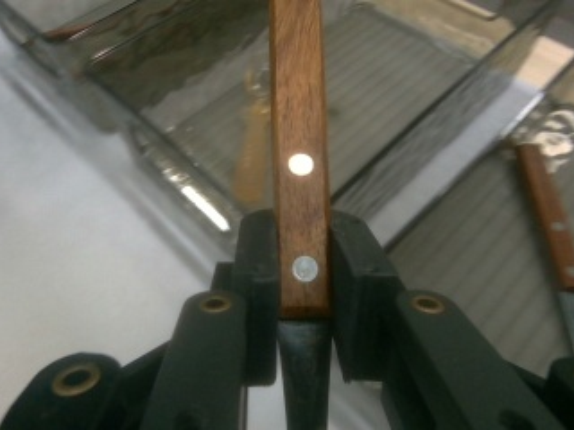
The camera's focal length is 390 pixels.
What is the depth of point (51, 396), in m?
0.05
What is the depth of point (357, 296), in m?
0.07
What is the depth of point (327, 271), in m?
0.09
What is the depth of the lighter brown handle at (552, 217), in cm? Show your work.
Actual span ≈ 1.6 cm
Endpoints: (538, 223), (565, 213)
Apparent span = √((565 - 538)² + (223 - 213)²) = 29 px
Distance = focal length × actual span / apparent span = 390 × 1.6 / 29 = 21.5 cm
